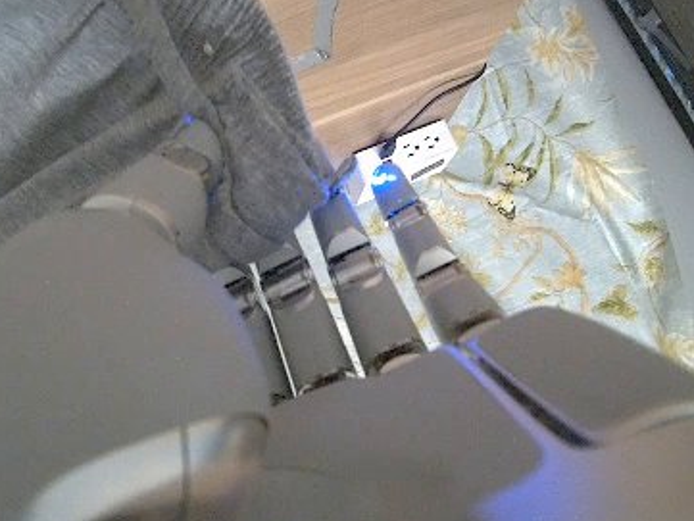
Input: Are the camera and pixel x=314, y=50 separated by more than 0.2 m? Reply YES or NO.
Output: YES
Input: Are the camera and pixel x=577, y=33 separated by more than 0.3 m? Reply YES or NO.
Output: YES
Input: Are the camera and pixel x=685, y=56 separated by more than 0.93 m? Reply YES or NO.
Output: YES
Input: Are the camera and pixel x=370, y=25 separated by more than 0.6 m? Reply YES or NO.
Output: NO
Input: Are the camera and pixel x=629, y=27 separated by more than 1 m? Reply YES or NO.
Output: YES
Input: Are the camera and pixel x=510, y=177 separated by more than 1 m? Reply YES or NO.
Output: NO
